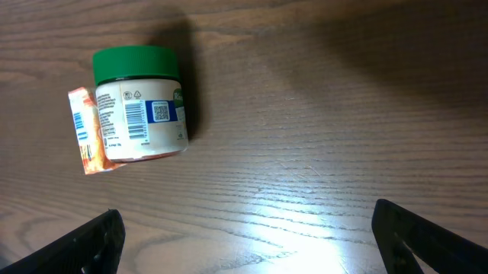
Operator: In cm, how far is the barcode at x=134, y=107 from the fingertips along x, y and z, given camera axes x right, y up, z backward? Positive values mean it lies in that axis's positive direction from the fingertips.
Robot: (-7.7, 5.5, -8.2)
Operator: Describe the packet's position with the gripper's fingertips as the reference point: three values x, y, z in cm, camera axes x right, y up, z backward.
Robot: (-12.4, 1.1, -11.6)
